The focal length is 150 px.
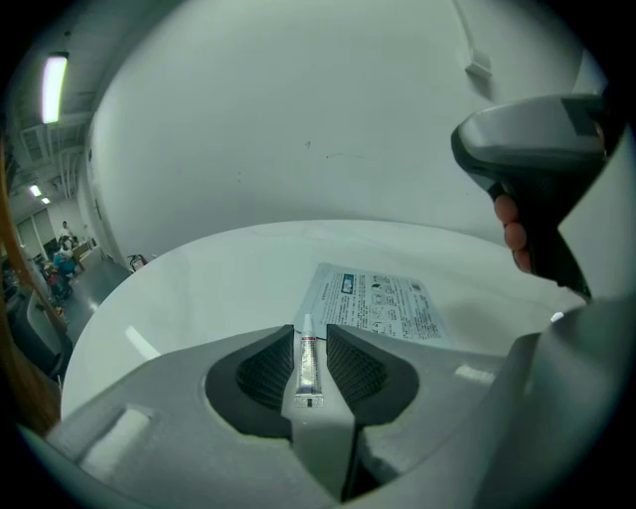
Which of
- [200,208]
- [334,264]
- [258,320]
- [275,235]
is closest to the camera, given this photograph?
[258,320]

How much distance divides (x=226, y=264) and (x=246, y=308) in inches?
4.43

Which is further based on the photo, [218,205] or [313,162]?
[218,205]

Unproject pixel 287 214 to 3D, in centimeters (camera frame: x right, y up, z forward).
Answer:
(-10.0, 13.0, 49.8)

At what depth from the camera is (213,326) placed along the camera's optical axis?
0.426ft

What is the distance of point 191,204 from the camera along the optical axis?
55.2 centimetres

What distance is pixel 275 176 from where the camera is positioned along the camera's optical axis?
1.453 ft

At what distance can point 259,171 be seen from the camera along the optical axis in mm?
443

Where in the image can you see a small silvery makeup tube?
(306, 359)

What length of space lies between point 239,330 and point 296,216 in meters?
0.42

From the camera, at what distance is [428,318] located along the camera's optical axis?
0.13 metres

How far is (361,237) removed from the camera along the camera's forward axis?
1.060 ft

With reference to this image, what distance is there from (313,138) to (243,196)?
30.8 cm

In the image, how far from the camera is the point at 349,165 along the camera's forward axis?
391mm

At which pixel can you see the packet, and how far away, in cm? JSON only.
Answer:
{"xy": [378, 304], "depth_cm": 15.7}

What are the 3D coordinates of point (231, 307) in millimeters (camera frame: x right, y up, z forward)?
(-99, -64, 154)

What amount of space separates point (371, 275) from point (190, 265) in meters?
0.30

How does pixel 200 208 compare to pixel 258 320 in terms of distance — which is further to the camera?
pixel 200 208

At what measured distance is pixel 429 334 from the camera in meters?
0.12
